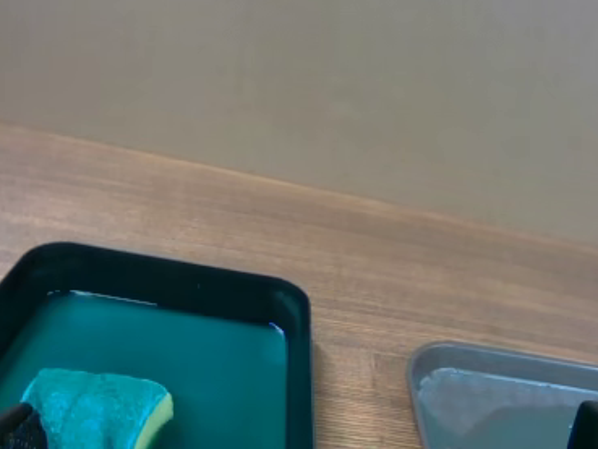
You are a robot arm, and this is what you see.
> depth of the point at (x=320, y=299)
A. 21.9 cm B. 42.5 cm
B
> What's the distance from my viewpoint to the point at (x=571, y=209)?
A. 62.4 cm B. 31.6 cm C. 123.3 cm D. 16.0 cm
A
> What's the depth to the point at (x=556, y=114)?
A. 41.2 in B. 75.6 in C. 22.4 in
C
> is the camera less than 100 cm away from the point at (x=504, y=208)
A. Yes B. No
A
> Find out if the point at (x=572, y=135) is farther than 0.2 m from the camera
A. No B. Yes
B
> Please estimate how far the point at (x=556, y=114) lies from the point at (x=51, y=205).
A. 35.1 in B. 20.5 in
B
